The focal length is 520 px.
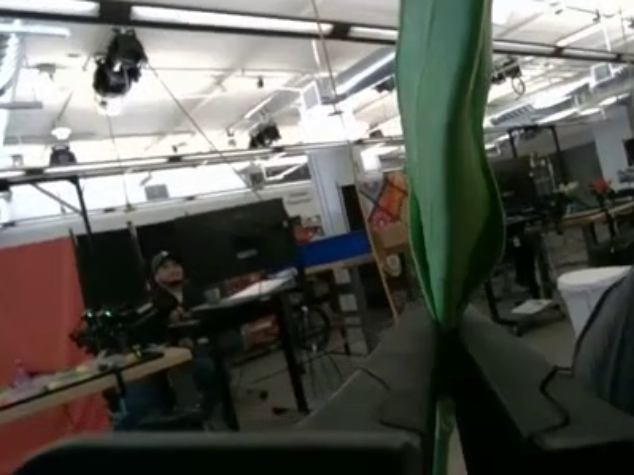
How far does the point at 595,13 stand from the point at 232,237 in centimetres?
376.7

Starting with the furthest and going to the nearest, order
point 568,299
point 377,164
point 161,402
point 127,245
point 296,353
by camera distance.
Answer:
point 377,164
point 127,245
point 296,353
point 568,299
point 161,402

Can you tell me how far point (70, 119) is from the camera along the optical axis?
5.05 m

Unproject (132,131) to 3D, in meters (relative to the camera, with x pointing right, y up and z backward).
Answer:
(-1.760, 1.036, -5.315)

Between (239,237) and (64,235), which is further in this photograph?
(64,235)

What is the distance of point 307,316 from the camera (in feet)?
13.58

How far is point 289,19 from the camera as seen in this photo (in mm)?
2786

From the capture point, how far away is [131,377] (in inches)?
93.69

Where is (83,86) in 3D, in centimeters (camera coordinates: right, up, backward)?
(-194.3, 127.7, -467.2)

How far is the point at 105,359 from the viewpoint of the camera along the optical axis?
8.750ft

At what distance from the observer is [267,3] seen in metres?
3.92

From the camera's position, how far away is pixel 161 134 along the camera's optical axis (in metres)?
5.40

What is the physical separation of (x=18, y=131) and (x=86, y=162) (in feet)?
1.90

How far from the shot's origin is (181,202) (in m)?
5.30

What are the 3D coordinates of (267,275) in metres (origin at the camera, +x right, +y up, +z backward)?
(-0.284, -0.230, -3.197)

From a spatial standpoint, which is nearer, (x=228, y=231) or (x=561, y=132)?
(x=228, y=231)

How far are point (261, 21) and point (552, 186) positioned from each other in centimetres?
322.8

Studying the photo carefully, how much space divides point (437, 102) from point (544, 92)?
5.40m

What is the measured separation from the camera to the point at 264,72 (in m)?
5.19

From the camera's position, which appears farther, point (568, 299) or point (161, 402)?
point (568, 299)

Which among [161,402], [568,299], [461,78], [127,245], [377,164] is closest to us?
[461,78]

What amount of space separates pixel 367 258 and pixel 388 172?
1678 mm

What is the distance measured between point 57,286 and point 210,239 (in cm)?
202.1
